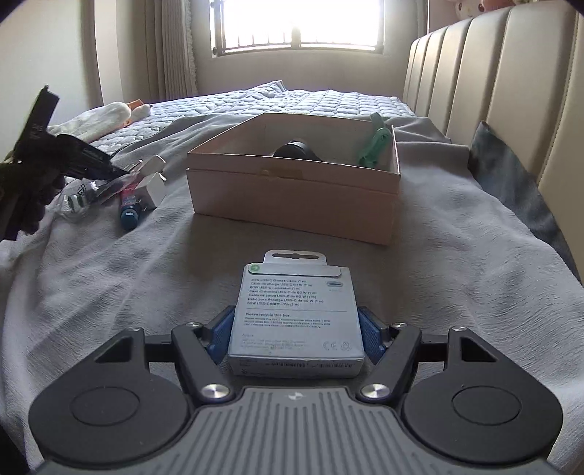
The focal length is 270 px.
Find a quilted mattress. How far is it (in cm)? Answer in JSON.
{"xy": [327, 104], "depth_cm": 82.8}
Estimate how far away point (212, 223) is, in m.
0.266
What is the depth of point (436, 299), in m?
0.181
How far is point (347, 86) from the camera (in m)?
1.859
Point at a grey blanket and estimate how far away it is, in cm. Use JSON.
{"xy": [461, 261], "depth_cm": 21.1}
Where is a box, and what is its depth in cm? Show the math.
Pixel: (296, 320)
Opposite edges: (235, 311), (357, 318)
Size in pixels = √((357 − 235)² + (318 − 311)²) = 122 px
True size ≈ 6.0 cm
Depth = focal length × true size ÷ size in pixels = 270 × 6.0 ÷ 122 = 13.3 cm
